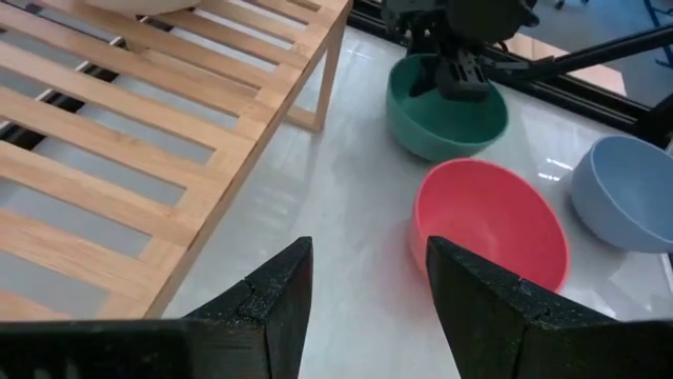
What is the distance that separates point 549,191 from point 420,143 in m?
0.219

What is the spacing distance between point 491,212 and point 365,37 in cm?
36.9

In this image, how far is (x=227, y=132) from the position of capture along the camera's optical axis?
0.189m

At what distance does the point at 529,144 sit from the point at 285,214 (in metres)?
0.385

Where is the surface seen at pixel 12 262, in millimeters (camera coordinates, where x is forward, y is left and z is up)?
(292, 283, -60)

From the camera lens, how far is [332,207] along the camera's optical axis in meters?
0.383

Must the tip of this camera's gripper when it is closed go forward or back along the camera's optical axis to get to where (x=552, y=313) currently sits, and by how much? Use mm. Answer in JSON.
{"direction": "back", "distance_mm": 50}

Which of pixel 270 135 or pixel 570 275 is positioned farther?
pixel 570 275

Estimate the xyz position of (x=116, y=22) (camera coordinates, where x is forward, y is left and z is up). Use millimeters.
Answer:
(214, 142, 108)

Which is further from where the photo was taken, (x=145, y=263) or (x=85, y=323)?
(x=145, y=263)

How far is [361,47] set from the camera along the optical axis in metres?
0.556

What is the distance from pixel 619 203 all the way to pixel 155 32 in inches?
22.11

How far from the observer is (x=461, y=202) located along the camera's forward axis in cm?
38.4

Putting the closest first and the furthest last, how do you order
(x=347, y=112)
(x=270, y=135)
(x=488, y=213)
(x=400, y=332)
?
1. (x=270, y=135)
2. (x=400, y=332)
3. (x=488, y=213)
4. (x=347, y=112)

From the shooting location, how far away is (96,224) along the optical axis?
320 millimetres

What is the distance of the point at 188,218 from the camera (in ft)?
0.522

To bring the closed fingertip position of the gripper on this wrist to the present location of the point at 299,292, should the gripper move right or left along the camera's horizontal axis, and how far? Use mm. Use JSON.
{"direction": "left", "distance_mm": 20}

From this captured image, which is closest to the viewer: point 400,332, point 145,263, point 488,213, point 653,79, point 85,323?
point 85,323

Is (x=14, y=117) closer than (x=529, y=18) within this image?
Yes

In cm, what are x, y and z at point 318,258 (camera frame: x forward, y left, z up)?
(34.8, 2.2, -6.7)

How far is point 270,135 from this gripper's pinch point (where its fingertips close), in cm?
12.6

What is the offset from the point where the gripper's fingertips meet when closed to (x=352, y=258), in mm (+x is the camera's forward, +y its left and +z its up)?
(246, -4, -49)

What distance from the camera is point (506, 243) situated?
36.6 centimetres

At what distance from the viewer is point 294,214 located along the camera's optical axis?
1.212 feet

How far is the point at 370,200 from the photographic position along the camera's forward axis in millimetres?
399

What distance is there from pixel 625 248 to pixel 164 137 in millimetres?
554

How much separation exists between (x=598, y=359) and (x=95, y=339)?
0.061 m
